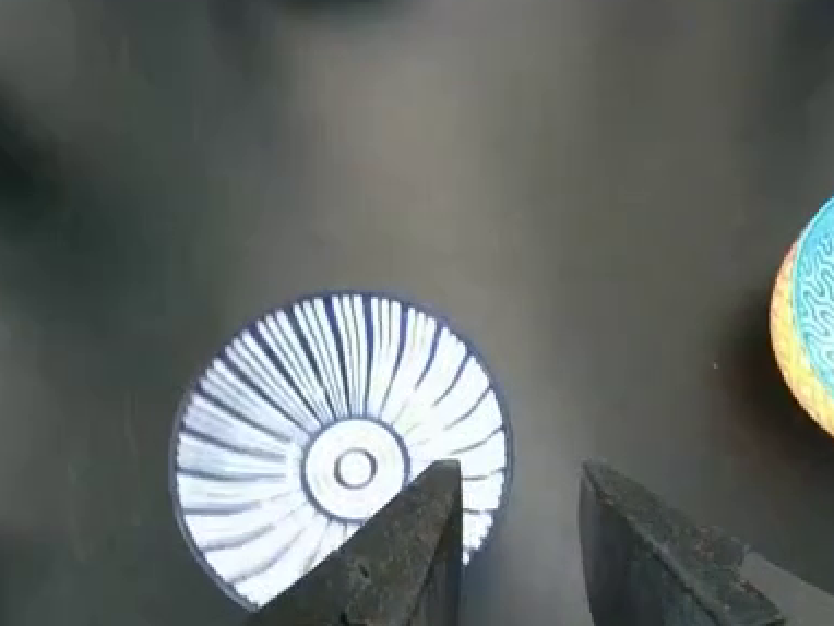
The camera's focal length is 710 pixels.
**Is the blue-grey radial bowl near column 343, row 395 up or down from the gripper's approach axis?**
It's down.

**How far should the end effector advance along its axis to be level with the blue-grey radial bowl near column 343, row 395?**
I'd say 0.180 m.

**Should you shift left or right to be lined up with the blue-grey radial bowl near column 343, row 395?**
I'd say left.

